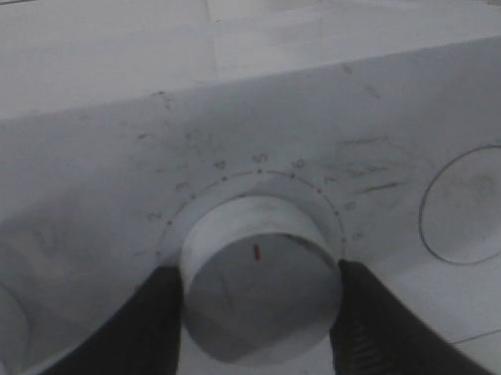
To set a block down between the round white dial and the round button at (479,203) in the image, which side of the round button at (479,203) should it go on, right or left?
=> left
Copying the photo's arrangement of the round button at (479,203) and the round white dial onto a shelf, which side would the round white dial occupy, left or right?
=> left
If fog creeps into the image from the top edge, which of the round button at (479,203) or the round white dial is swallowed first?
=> the round button
